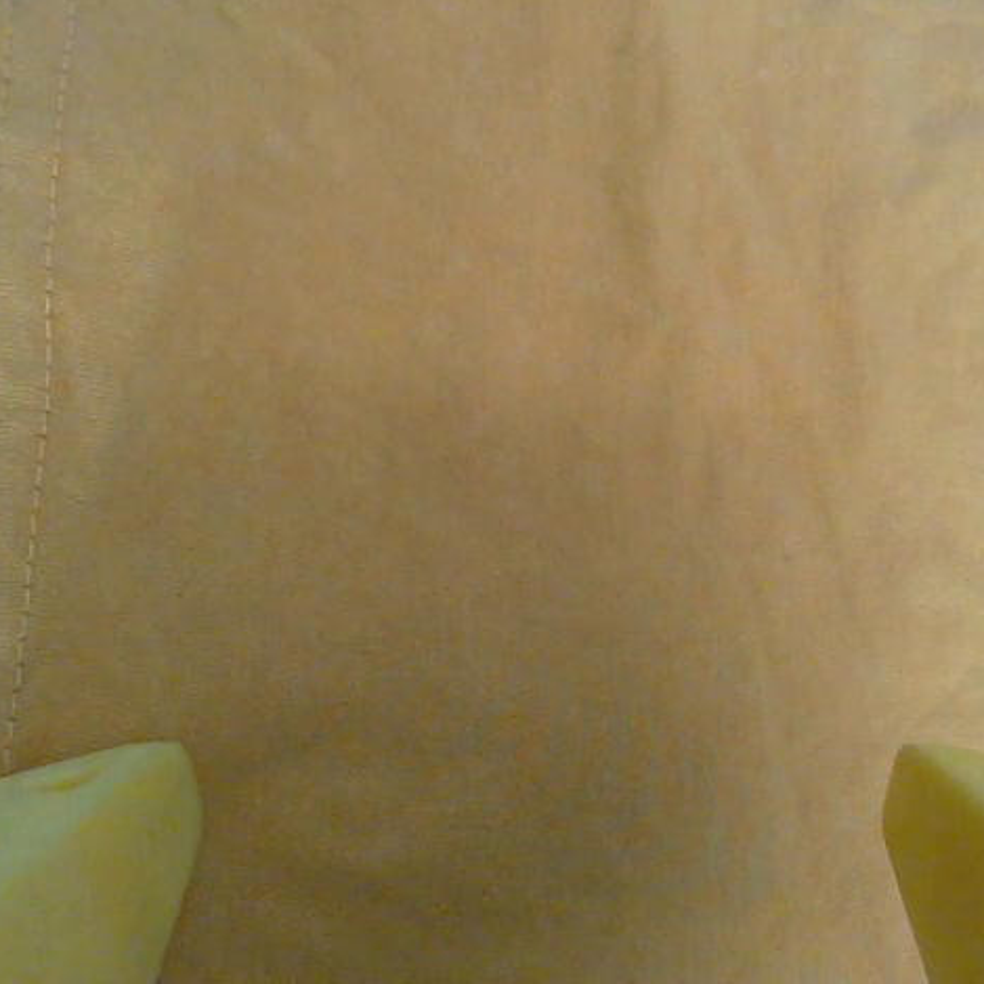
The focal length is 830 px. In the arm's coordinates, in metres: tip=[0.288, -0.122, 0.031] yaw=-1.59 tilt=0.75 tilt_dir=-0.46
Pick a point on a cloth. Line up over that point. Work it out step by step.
Cloth: at (550, 416)
Spot straight below the gripper: (486, 772)
Offset right in the image ≈ 0.009 m
Offset up in the image ≈ 0.050 m
Image right, in the arm's axes = (cos(yaw), sin(yaw)) = (cos(-1.59), sin(-1.59)) = (-0.019, -1.000)
Image up, in the arm's axes = (-sin(yaw), cos(yaw)) = (1.000, -0.019)
Move = offset right × image right + offset up × image up = 0.009 × (-0.019, -1.000) + 0.050 × (1.000, -0.019) = (0.050, -0.010) m
Target = tip + move = (0.288, -0.122) + (0.050, -0.010) = (0.338, -0.132) m
Distance to move = √(0.050² + (-0.010)²) = 0.051 m
Lined up to begin with (within 0.02 m)? 0.051 ≥ 0.02, so no
